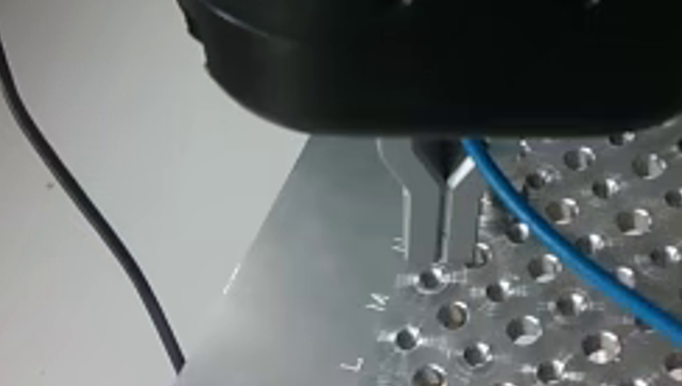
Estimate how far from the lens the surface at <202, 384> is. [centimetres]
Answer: about 24.1 cm
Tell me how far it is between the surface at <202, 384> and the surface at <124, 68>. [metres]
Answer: about 1.380 m
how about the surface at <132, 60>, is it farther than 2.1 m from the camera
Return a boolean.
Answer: false
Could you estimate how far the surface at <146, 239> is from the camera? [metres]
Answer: about 1.269 m
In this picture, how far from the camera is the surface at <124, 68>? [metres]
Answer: about 1.548 m
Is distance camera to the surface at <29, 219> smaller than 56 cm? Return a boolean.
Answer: false
